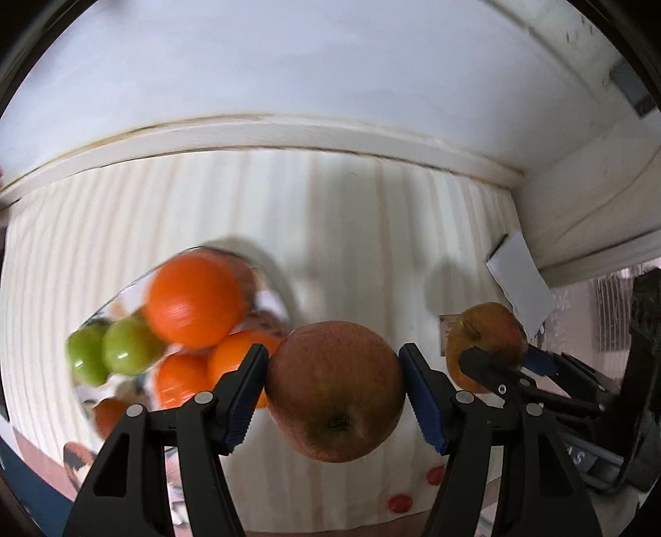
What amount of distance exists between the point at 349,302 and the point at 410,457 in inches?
8.34

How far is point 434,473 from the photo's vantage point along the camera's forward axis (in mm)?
247

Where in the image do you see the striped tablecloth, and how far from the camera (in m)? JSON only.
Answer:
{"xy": [351, 231], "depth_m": 0.293}

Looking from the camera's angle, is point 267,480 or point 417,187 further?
point 417,187

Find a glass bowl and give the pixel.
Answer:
[271,284]

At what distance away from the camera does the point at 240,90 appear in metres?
0.209

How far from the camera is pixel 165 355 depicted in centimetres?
19.8

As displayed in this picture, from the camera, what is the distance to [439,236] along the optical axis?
1.045ft

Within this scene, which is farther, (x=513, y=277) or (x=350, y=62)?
(x=513, y=277)

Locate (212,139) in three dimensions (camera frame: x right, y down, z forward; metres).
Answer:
(-0.154, -0.182, 0.265)

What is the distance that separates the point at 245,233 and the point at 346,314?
5.64 inches

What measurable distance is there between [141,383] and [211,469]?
0.245 metres

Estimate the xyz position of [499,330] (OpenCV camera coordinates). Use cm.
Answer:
(11.1, 3.3, 13.9)

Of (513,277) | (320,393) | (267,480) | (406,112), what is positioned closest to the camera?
(320,393)

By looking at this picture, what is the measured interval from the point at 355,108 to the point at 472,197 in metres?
0.234

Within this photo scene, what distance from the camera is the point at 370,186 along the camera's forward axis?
12.27 inches

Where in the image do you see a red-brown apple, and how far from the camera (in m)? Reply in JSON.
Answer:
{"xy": [334, 390], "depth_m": 0.086}

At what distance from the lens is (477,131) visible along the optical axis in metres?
0.268

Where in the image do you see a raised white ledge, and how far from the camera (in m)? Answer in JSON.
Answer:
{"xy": [288, 136], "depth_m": 0.283}

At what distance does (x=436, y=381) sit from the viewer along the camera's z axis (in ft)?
0.275

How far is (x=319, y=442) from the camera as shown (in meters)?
0.085
